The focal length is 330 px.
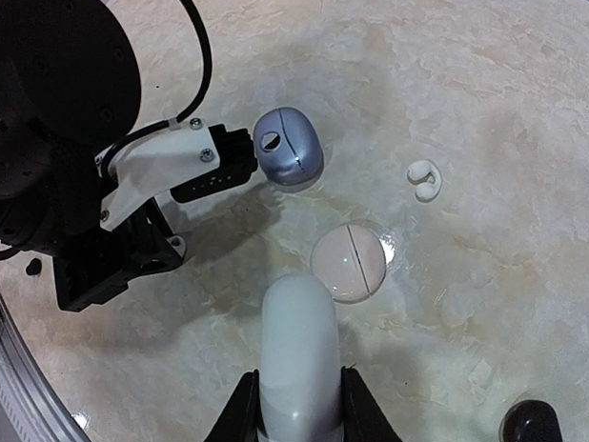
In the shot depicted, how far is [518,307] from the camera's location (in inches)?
7.03

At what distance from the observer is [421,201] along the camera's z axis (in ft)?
0.712

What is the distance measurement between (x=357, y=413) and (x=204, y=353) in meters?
0.192

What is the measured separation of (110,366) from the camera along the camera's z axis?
250mm

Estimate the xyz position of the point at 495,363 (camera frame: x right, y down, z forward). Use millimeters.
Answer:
(133, 95, 174)

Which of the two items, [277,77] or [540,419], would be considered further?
[277,77]

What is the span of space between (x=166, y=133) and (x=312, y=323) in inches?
4.44

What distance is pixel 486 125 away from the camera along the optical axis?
21.7cm

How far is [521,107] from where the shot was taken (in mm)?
211

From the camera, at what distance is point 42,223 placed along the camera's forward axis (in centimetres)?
12.3

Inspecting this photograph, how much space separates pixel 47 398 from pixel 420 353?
39.6cm

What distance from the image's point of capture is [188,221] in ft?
0.868

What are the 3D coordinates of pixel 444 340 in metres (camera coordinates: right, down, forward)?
(0.098, 0.079, 0.188)

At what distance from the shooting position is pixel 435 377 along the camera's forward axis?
0.601 ft

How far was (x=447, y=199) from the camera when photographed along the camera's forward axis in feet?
0.695

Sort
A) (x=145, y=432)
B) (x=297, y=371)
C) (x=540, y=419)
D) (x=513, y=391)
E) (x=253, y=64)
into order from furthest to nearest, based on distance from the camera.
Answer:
(x=253, y=64) > (x=145, y=432) > (x=513, y=391) > (x=540, y=419) > (x=297, y=371)

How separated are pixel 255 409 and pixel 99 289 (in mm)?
122

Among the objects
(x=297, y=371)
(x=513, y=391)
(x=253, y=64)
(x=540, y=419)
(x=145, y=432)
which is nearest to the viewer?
(x=297, y=371)

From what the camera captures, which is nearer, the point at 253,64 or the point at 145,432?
the point at 145,432

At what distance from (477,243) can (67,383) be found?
40.5cm

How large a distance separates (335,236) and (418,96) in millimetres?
137

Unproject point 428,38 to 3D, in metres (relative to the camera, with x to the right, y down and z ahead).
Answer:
(0.124, -0.169, 0.251)
